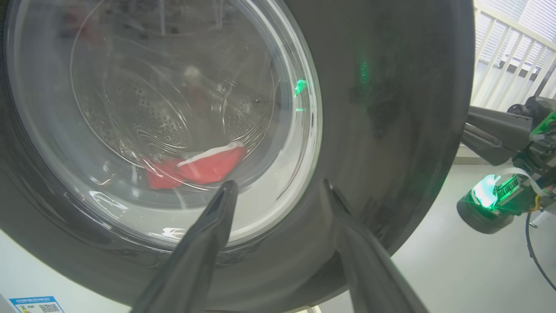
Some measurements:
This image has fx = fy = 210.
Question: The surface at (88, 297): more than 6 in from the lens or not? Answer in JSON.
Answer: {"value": true}

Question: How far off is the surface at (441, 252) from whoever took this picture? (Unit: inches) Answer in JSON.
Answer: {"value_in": 28.9}

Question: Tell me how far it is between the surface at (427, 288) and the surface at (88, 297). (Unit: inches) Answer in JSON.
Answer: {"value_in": 32.6}

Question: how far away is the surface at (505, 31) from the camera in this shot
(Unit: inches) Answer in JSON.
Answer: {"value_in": 50.2}

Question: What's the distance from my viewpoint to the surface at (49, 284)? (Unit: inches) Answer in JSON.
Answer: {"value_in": 12.4}

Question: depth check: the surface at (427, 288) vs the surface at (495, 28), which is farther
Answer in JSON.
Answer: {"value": "surface at (495, 28)"}

